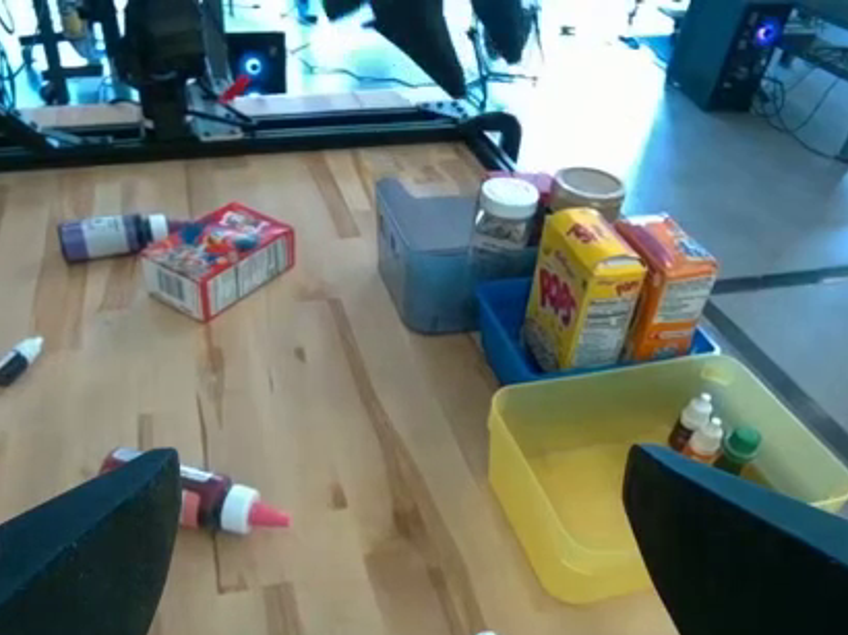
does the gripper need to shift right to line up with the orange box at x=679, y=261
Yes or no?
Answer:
Yes.
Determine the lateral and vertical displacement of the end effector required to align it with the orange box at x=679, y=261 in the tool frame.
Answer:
You'd move 19.8 centimetres to the right and 3.1 centimetres down.
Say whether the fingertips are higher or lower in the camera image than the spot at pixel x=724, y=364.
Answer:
In the camera image, the fingertips appear lower than the spot at pixel x=724, y=364.
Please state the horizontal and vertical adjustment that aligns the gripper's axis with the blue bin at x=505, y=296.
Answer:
In the end effector's frame, pointing the fingers straight at the blue bin at x=505, y=296 calls for a shift of 10.7 centimetres to the right and 7.7 centimetres down.
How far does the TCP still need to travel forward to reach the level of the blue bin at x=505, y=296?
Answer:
It's 41.7 centimetres.
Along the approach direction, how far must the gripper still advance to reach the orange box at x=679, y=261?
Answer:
33.1 centimetres along the approach axis.
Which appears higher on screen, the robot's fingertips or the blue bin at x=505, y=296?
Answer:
In the frame, the blue bin at x=505, y=296 appears higher than the robot's fingertips.
